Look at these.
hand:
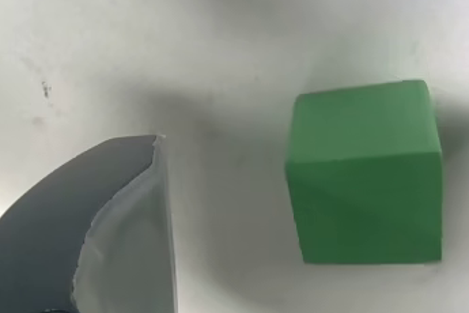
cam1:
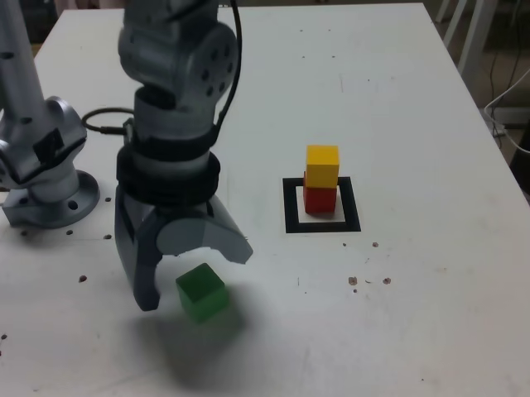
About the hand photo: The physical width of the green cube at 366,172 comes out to 3.9 cm.
